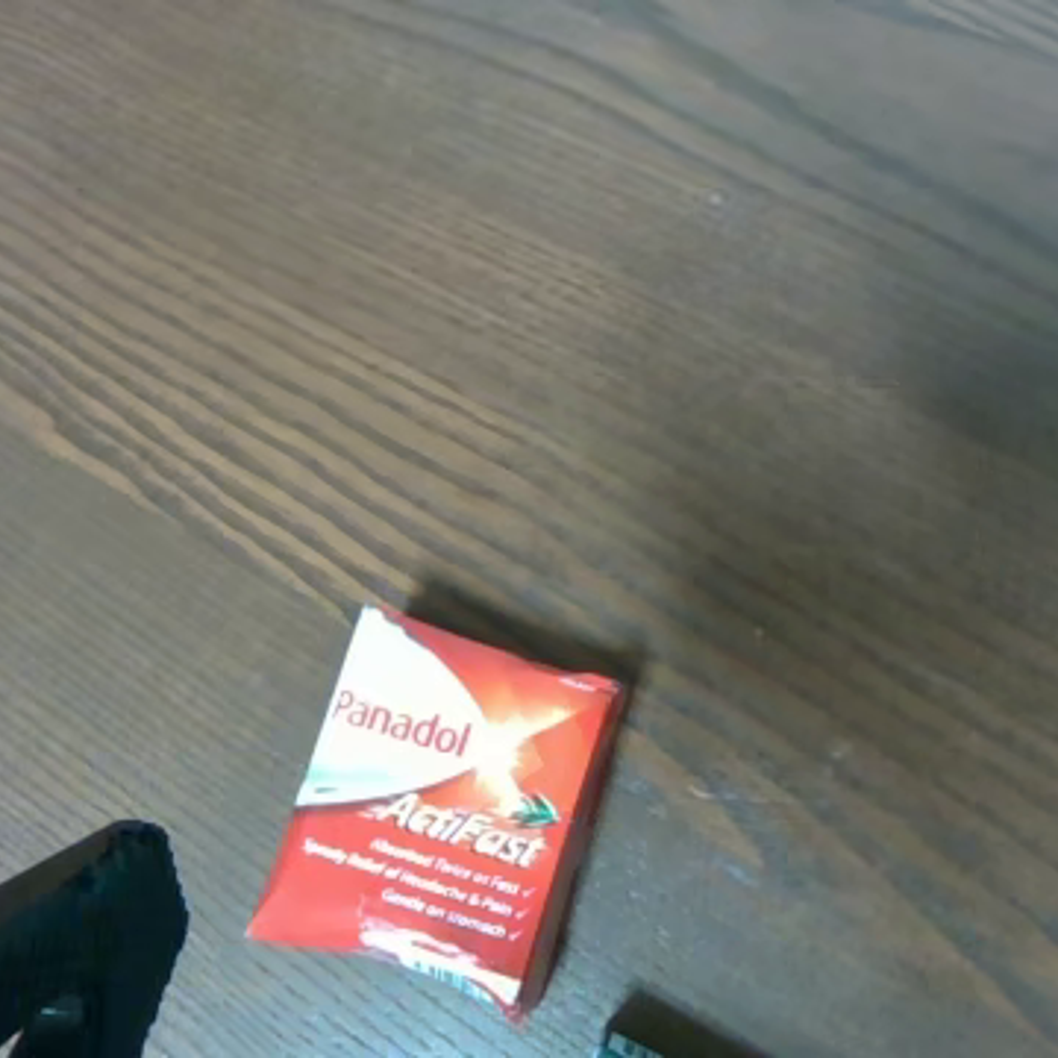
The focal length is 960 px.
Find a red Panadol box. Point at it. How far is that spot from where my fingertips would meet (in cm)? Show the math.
Where the fingertips would meet: pixel (597, 868), depth ≈ 9.5 cm
Red Panadol box: pixel (427, 862), depth ≈ 22.7 cm
Ahead = object depth - fingertip depth = 22.7 - 9.5 = 13.2 cm
Right of the fingertips ≈ -4.2 cm
Down from the fingertips ≈ 4.5 cm
Distance = sqrt(ahead^2 + right^2 + down^2) = sqrt(13.2^2 + (-4.2)^2 + 4.5^2) = 14.6 cm
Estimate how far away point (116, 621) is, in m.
0.29
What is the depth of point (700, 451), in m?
0.29
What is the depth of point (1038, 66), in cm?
33.1
